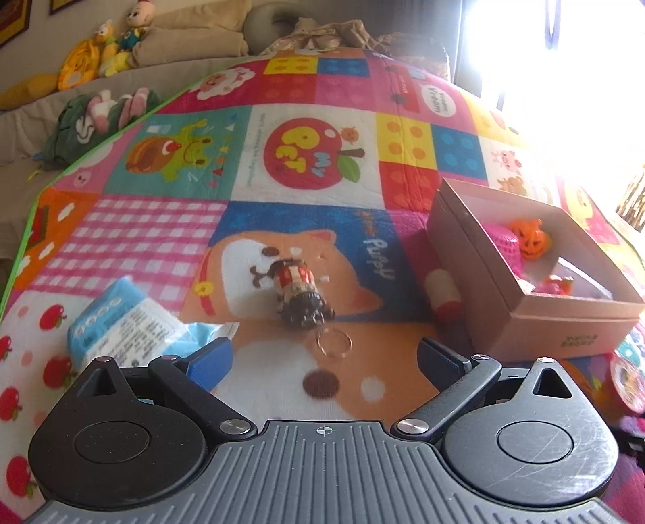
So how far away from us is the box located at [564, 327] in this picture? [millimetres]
~170 millimetres
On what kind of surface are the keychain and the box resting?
A colourful, cartoon-patterned mat.
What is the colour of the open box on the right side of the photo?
Pale pink.
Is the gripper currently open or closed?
It is open.
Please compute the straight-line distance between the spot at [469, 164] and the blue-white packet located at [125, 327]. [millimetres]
~516 millimetres
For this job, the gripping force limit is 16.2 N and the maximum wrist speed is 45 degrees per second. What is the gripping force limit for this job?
The gripping force limit for this job is 16.2 N.
